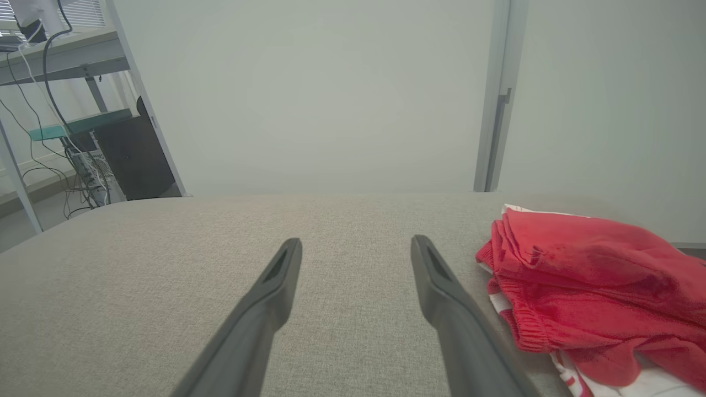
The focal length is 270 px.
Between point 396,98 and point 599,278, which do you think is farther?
point 396,98

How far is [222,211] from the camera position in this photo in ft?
1.56

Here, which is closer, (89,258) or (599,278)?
(599,278)

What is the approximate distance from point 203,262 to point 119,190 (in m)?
1.50

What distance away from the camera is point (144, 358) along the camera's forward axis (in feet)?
0.76

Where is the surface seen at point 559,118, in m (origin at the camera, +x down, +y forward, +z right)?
(-0.250, 0.646, 0.501)

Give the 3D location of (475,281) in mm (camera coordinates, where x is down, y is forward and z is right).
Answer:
(61, 272, 123)

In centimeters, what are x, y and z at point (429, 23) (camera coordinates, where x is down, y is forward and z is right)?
(-45.1, 61.0, 17.5)

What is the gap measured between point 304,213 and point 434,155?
1.556 feet

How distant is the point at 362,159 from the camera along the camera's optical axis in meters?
0.80

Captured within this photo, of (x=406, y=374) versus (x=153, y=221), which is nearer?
(x=406, y=374)

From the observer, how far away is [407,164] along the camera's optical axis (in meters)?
0.78

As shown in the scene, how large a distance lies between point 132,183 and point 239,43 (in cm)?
125.5

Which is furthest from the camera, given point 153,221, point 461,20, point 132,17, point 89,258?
point 132,17

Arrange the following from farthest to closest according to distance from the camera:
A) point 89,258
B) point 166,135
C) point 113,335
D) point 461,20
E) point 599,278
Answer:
1. point 166,135
2. point 461,20
3. point 89,258
4. point 113,335
5. point 599,278

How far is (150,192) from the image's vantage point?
165.5cm

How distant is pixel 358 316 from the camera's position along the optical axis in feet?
0.81

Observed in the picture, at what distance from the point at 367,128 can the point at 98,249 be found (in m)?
0.63

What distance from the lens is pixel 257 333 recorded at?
0.07 m

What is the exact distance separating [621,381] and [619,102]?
72.4cm

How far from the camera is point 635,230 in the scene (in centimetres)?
23.0

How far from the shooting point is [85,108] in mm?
2049

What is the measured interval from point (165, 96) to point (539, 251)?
1.02 meters
